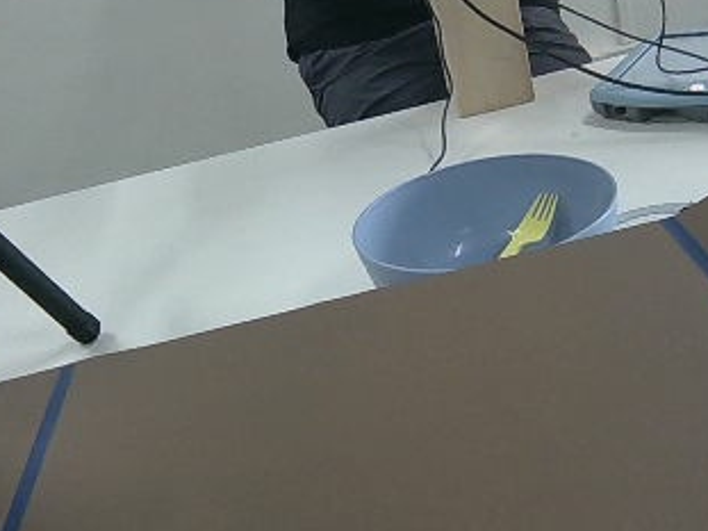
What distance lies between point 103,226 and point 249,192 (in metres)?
0.171

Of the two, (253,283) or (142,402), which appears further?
(253,283)

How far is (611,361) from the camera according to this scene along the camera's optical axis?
0.548 m

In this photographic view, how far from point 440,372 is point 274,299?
1.273 feet

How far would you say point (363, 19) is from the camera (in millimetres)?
1549

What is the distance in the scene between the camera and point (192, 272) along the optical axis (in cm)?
103.5

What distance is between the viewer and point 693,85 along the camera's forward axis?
3.541 ft

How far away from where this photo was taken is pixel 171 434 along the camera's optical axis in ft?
1.917

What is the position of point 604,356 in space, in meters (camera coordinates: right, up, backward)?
(0.131, -0.048, -0.553)

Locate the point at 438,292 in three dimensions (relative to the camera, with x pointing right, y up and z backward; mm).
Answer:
(52, -17, -656)

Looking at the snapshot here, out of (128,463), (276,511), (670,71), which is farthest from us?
(670,71)

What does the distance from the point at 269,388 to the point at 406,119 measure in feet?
2.430

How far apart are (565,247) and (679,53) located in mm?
591

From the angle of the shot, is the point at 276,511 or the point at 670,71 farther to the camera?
the point at 670,71

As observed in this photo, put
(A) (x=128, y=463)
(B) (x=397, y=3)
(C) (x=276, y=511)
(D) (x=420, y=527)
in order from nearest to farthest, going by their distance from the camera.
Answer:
(D) (x=420, y=527) < (C) (x=276, y=511) < (A) (x=128, y=463) < (B) (x=397, y=3)

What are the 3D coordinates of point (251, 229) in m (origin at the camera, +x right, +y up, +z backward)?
(-0.106, 0.038, -1.101)

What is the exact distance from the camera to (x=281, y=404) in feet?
1.924

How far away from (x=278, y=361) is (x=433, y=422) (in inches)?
4.95

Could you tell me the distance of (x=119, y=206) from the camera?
4.105 feet

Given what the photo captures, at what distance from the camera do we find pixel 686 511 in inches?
17.29

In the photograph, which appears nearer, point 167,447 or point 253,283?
point 167,447

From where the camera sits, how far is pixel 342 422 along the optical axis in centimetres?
55.7

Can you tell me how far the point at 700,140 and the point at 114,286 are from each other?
59.1 cm
